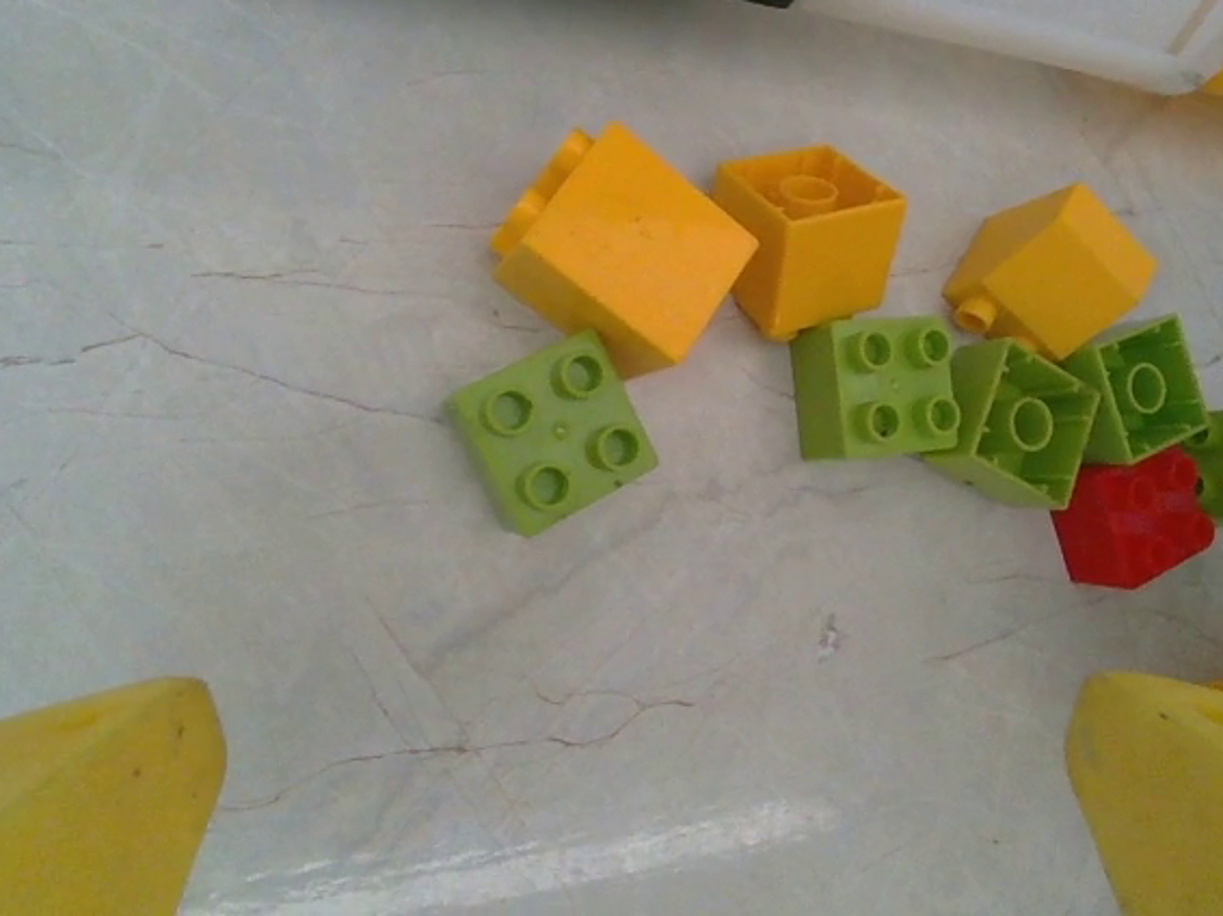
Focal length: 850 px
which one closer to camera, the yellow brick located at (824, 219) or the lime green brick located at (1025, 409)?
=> yellow brick
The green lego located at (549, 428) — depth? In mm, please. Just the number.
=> 167
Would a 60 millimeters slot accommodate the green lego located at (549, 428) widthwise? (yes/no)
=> Yes.
